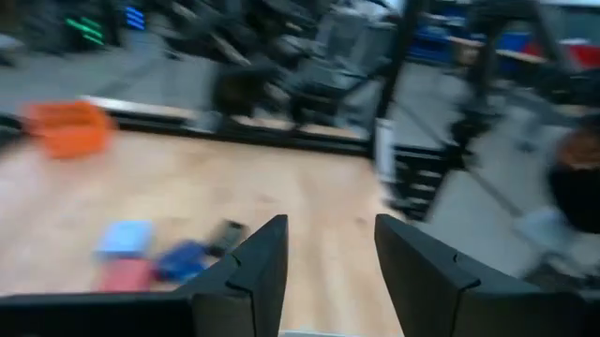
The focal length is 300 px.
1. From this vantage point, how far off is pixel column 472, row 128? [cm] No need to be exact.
76
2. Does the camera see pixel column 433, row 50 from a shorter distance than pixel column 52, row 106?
no
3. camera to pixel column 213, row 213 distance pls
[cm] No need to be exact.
50
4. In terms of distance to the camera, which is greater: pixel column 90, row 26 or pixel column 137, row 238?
pixel column 90, row 26
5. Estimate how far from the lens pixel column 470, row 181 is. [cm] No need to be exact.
286
